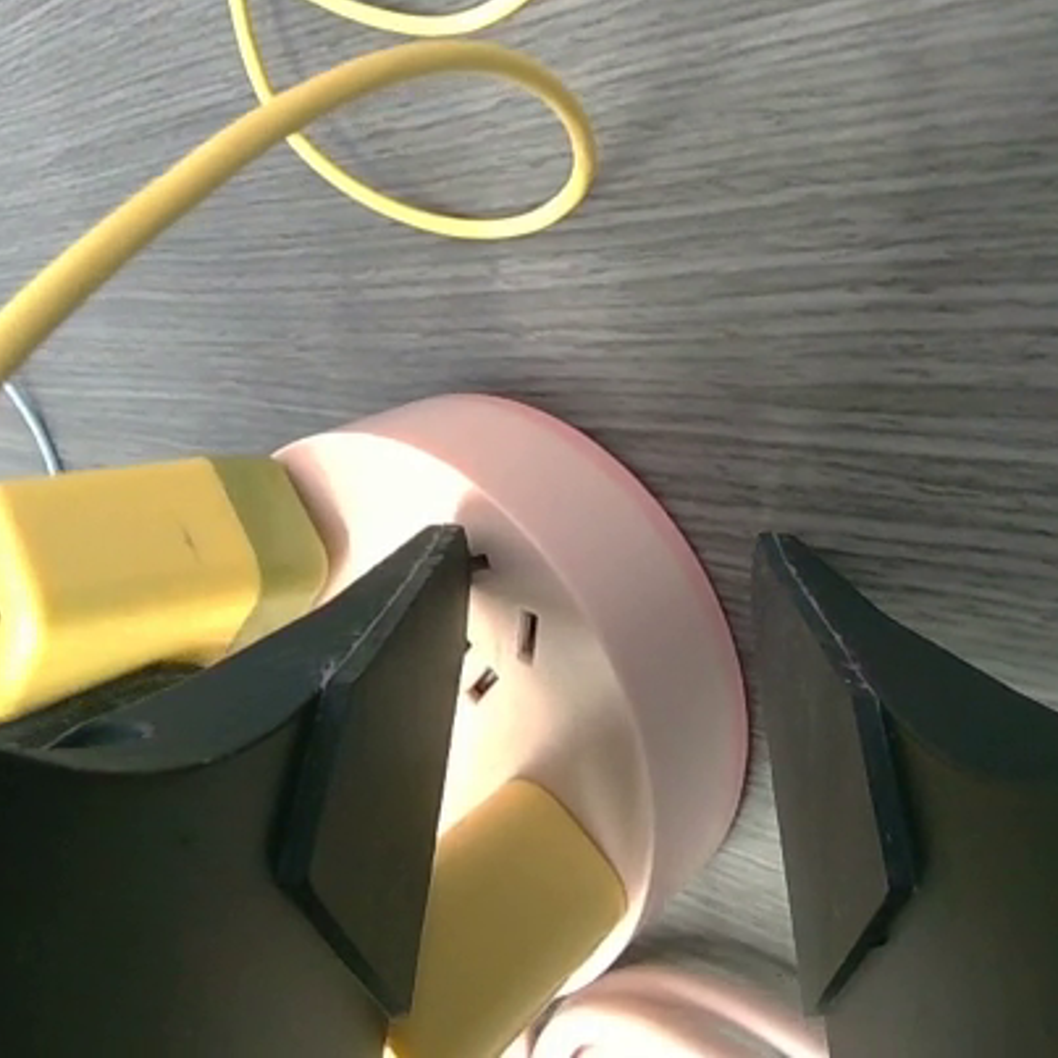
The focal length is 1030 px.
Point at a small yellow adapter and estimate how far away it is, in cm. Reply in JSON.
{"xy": [85, 578], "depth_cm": 13.6}
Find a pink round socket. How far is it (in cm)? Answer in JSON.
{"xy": [599, 691], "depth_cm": 14.3}
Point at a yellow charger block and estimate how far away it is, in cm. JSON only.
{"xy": [529, 899], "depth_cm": 13.8}
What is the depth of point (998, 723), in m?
0.078
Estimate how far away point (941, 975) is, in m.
0.067
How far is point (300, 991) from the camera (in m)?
0.078
